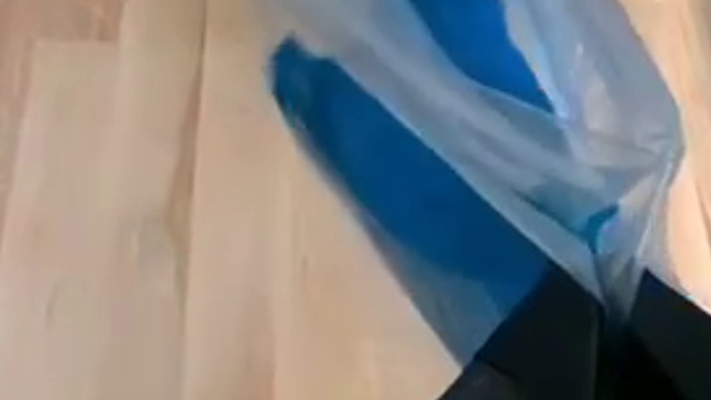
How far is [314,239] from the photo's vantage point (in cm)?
47.8

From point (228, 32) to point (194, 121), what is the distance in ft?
0.210

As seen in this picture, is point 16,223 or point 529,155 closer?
point 529,155

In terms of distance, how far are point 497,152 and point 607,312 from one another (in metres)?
0.032

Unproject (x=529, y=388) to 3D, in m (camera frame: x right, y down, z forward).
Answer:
(0.014, 0.015, 0.069)

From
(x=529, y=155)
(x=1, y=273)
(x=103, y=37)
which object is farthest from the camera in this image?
(x=103, y=37)

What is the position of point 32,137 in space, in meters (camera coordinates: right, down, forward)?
(-0.165, -0.034, 0.484)

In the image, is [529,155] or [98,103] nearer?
[529,155]

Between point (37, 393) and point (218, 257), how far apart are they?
101mm

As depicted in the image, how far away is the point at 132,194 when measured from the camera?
476mm

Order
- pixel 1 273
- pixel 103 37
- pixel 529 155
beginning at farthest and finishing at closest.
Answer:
pixel 103 37
pixel 1 273
pixel 529 155

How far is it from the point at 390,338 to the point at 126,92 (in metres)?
0.201

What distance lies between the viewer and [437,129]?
11.6 cm

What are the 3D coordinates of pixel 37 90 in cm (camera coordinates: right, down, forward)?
(-16.7, -6.1, 49.5)

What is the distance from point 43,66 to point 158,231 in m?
0.118

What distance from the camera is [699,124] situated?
0.544m

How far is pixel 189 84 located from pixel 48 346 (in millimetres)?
159

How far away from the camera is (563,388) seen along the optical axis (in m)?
0.069

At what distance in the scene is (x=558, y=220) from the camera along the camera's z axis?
10.7 cm

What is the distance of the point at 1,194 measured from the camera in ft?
1.536

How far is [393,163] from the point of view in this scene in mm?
124

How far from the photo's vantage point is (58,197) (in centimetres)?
47.1
